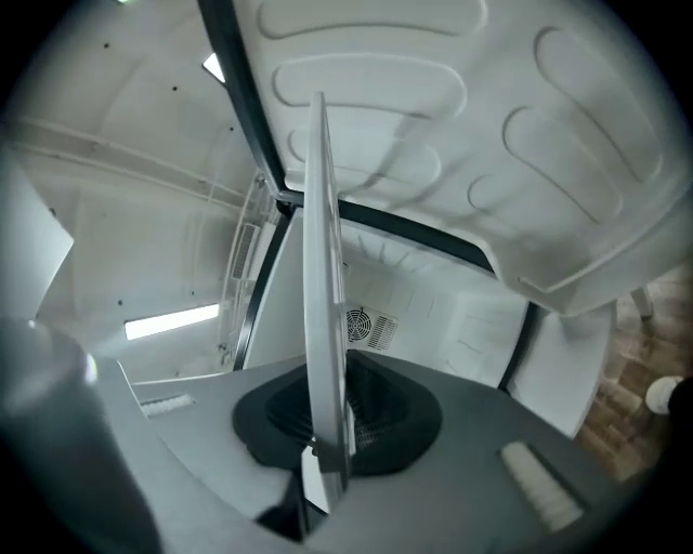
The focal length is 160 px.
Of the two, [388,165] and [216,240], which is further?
[216,240]

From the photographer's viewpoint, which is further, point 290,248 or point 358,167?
point 290,248

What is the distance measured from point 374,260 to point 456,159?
0.286 metres

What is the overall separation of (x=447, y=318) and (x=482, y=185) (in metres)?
0.361

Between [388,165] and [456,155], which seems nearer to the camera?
[456,155]

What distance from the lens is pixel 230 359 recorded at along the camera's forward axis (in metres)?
2.591

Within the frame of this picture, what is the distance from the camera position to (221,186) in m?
1.830

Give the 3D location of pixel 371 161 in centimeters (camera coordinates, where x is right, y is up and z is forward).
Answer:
(2.4, 9.8, 12.7)

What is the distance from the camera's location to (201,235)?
184.2cm

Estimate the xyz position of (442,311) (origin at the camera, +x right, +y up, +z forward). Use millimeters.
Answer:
(249, -98, 375)

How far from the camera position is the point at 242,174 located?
221.4 cm

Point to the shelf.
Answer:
(322, 272)

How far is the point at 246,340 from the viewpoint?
9.45 inches

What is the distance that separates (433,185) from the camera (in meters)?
0.122

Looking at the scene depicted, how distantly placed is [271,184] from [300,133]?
0.080m

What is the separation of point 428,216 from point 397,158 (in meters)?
0.062

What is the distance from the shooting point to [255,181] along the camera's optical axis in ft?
6.111

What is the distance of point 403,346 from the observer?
0.392 m
